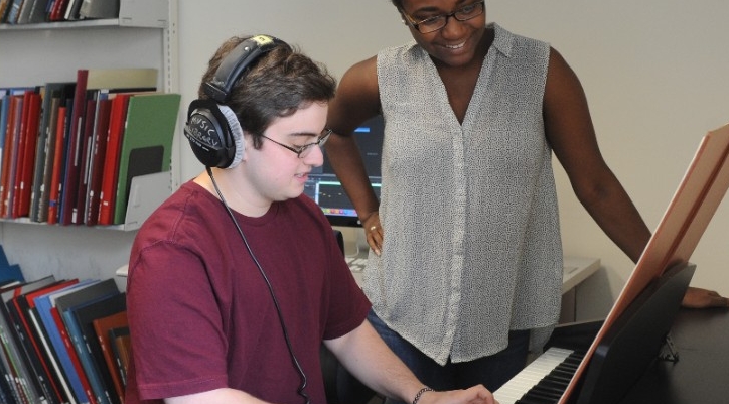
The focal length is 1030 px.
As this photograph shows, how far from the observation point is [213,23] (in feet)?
10.7

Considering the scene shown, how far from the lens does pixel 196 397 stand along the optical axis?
132 cm

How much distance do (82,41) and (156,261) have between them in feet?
7.42

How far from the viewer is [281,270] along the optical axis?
59.3 inches

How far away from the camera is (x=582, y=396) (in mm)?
1160

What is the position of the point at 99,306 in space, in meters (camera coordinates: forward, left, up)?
(3.10, 0.80, -0.32)

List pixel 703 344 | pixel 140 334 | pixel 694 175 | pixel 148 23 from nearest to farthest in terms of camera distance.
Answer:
pixel 694 175, pixel 140 334, pixel 703 344, pixel 148 23

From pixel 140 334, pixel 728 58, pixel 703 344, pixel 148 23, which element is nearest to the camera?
pixel 140 334

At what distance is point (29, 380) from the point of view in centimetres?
324

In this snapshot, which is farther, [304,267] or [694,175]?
[304,267]

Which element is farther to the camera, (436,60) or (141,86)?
(141,86)

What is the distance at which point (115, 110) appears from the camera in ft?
9.85

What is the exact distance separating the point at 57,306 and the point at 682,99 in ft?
6.15

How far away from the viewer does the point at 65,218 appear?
10.3 feet

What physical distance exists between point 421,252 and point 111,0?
5.69 feet

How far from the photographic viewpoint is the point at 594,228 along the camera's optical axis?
2828 millimetres

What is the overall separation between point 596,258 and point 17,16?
1.87 metres

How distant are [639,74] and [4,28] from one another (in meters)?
2.03

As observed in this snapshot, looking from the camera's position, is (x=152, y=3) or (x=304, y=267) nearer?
(x=304, y=267)

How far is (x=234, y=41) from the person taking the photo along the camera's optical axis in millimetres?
1473

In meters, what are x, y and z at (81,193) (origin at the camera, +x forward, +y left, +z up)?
(3.10, 0.86, 0.02)

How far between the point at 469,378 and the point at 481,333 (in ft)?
0.33

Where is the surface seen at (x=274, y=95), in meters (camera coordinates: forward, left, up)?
(1.42, 0.12, 0.15)
